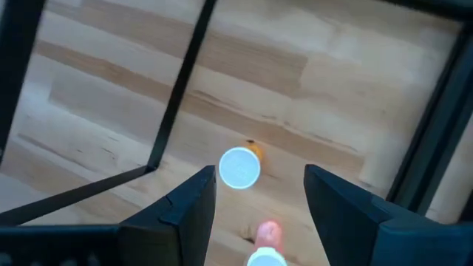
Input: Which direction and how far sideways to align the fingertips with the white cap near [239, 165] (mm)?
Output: 12mm to the left
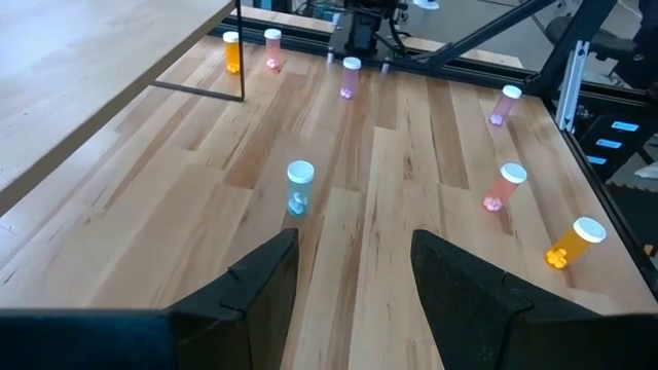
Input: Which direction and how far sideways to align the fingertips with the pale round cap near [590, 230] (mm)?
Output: 244mm to the right
